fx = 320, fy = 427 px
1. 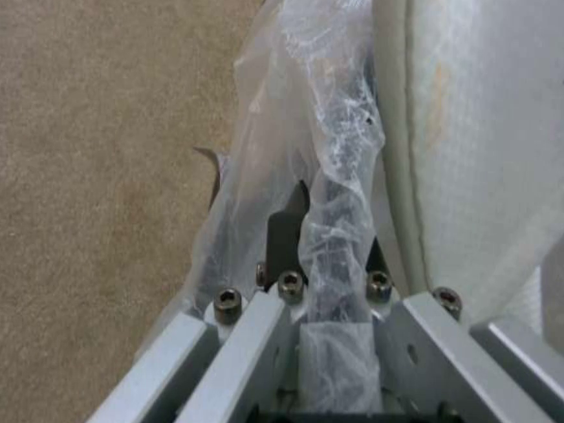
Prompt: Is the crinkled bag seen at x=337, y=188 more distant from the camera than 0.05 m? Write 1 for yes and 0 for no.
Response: 1

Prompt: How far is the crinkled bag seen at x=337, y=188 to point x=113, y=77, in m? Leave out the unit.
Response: 0.384

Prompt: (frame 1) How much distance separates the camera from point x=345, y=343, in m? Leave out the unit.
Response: 0.092

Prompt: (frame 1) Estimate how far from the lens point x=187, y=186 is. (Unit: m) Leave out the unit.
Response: 0.399

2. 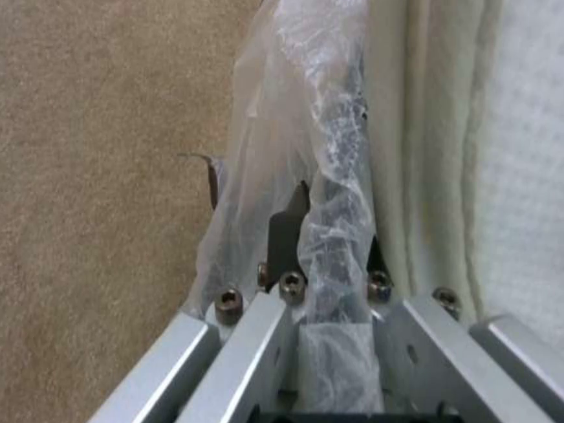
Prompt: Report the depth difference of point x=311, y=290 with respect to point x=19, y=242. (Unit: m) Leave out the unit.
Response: -0.180

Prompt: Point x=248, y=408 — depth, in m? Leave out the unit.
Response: 0.070

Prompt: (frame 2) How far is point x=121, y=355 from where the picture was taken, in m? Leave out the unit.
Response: 0.299

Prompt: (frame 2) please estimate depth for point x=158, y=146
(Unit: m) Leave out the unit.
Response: 0.355

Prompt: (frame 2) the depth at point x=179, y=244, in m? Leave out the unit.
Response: 0.343

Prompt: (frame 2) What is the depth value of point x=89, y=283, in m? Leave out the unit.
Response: 0.300

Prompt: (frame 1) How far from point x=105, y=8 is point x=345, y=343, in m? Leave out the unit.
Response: 0.471

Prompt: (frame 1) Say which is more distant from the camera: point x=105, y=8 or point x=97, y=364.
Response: point x=105, y=8

